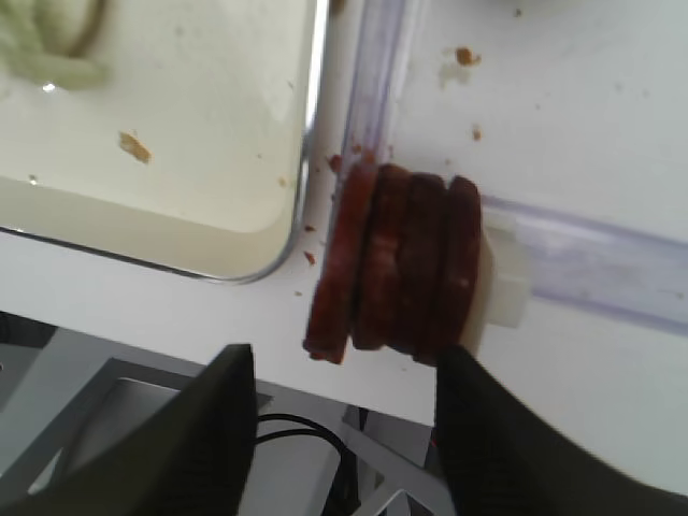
Does the meat patty near (378, 276) lie closer than 2 cm to the tips of the claw? No.
